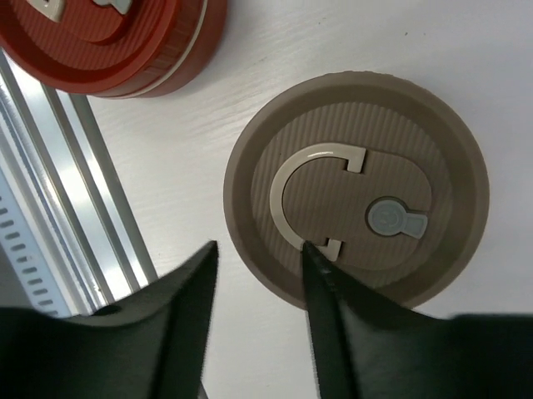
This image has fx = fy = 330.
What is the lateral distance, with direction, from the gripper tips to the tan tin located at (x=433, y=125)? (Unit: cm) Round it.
Right 7 cm.

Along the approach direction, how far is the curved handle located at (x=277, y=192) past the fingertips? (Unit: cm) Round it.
2 cm.

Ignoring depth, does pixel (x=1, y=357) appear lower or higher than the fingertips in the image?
Lower.

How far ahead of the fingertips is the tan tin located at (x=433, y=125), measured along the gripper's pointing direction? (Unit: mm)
26 mm.

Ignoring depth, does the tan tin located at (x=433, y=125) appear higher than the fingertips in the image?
Yes.

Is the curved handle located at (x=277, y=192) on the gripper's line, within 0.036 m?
Yes.

